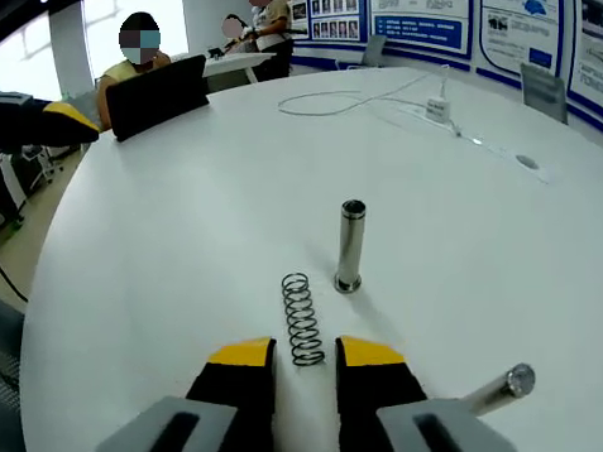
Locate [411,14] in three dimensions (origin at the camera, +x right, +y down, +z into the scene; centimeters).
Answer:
(99.3, -191.0, 168.6)

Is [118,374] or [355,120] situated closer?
[118,374]

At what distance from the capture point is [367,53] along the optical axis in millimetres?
2211

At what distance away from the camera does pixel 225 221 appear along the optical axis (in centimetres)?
21.3

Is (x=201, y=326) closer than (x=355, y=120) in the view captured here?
Yes

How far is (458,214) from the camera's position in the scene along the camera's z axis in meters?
0.20

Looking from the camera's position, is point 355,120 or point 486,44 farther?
point 486,44

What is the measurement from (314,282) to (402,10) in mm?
2732

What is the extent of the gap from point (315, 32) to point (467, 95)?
3.31 metres

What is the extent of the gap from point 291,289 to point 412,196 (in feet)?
0.46

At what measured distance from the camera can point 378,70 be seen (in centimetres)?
83.1

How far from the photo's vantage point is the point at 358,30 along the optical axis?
2.34 m

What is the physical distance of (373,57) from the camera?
84.12 inches

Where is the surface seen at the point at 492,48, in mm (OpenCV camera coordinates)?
(1426, -1309, 1259)

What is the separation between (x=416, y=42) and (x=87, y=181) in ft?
8.58

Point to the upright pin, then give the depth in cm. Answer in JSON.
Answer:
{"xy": [349, 246], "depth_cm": 13.1}

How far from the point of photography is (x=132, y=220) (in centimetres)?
22.3

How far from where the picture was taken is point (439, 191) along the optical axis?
0.743 feet
